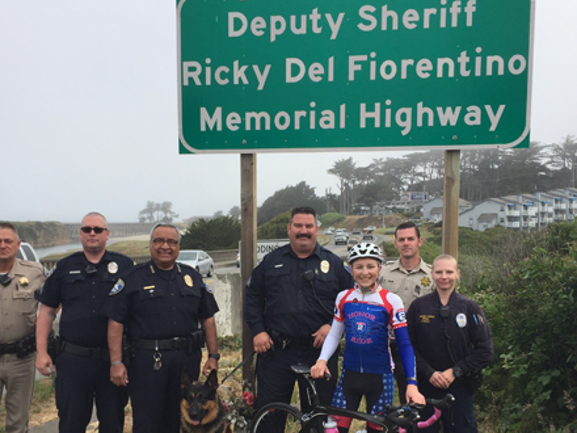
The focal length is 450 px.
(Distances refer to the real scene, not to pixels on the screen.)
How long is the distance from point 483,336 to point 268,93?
2.28m

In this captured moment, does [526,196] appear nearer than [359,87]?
No

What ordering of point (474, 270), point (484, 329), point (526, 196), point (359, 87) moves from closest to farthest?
point (484, 329), point (359, 87), point (474, 270), point (526, 196)

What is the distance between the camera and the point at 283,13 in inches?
134

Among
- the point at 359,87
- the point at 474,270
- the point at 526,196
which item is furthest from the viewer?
the point at 526,196

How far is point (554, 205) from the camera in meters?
63.3

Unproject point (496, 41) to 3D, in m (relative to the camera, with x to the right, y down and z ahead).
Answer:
(1.48, -1.25, 3.21)

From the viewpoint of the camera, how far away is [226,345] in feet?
25.4

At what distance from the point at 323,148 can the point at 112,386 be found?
240 centimetres

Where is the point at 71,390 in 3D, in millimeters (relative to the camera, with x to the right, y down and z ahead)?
(-1567, 1254, 3184)

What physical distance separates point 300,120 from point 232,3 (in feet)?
3.44

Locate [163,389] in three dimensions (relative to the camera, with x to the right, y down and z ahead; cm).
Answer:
(-89, 122, 313)

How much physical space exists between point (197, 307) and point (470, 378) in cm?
192

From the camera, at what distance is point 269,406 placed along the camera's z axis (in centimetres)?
305

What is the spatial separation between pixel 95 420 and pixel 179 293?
7.95 ft

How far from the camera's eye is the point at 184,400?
3114mm

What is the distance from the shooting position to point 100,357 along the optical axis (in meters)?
3.24

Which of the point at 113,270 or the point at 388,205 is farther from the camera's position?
the point at 388,205

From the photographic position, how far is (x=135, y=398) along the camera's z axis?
312cm

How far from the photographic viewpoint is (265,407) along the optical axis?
307 centimetres

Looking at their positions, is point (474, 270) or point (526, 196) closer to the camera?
point (474, 270)

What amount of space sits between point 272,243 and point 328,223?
170 feet

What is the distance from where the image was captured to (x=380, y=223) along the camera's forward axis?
220 ft
